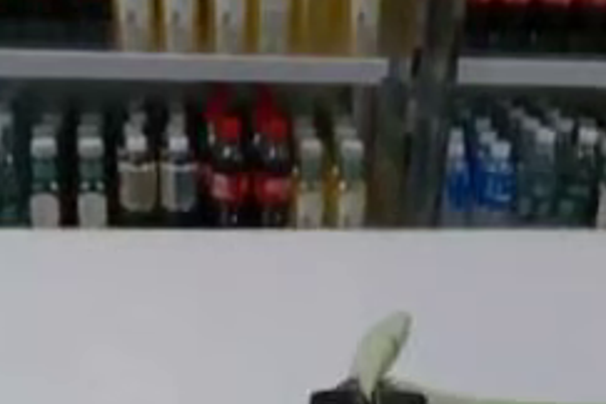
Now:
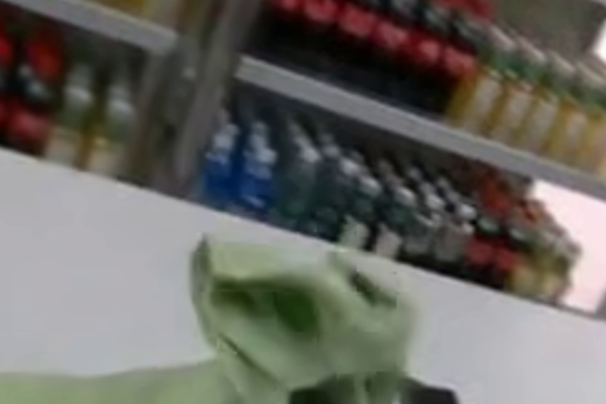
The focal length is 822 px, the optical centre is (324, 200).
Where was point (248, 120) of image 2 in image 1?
[469, 121]
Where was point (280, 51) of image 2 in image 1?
[491, 43]
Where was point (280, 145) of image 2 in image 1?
[510, 135]
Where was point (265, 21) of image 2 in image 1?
[471, 19]
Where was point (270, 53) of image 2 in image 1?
[482, 48]
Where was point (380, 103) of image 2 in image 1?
[605, 63]
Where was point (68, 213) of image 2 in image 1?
[436, 280]
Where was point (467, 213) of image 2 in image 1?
out of view
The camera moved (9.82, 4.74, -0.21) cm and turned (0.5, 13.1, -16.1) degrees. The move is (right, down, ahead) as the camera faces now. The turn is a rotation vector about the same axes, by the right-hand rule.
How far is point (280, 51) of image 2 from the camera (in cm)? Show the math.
In image 1: (491, 43)
Lens distortion: small
Corrected for the turn = (491, 43) rotated by (-0.5, -13.1, 16.1) degrees = (338, 79)
Parallax in x = 338 − 280 = 58 px
Pixels from centre = 338 − 324 = 14 px
Depth = (focal length × move right − pixels from centre × move ahead) ÷ parallax = (822 × 9.82 − 14 × (-0.21)) ÷ 58 = (8072.04 − (-2.94)) ÷ 58 = 8074.98 ÷ 58 = 139.2 cm
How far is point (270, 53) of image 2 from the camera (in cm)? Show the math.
In image 1: (482, 48)
Lens distortion: small
Corrected for the turn = (482, 48) rotated by (-0.5, -13.1, 16.1) degrees = (328, 81)
Parallax in x = 328 − 270 = 58 px
Pixels from centre = 328 − 324 = 4 px
Depth = (focal length × move right − pixels from centre × move ahead) ÷ parallax = (822 × 9.82 − 4 × (-0.21)) ÷ 58 = (8072.04 − (-0.84)) ÷ 58 = 8072.88 ÷ 58 = 139.2 cm
